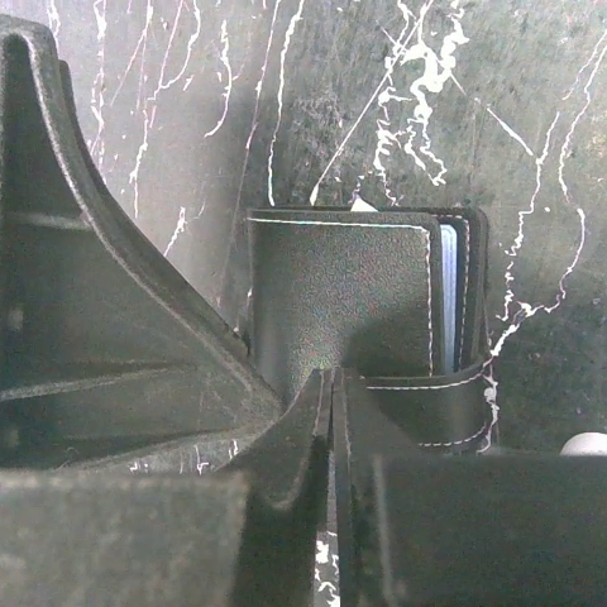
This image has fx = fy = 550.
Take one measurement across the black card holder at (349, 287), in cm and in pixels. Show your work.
True span ≈ 7.2 cm
Edges: (252, 329), (484, 326)
Apparent span = √((484 − 252)² + (329 − 326)²) = 232 px
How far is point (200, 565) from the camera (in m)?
0.030
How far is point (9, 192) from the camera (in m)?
0.115
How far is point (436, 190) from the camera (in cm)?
15.9
